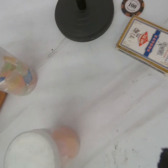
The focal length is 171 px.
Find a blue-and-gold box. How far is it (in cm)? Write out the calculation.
Location: (150, 44)
Endpoints: (141, 61), (160, 26)
Span in the image = √((160 − 141)² + (61 − 26)²) = 40 px
Real span ≈ 6.0 cm
Distance = focal length × real span ÷ span in the image = 171 × 6.0 ÷ 40 = 25.6 cm
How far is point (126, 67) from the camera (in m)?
0.28
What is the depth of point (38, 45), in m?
0.33
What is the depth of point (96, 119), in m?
0.27
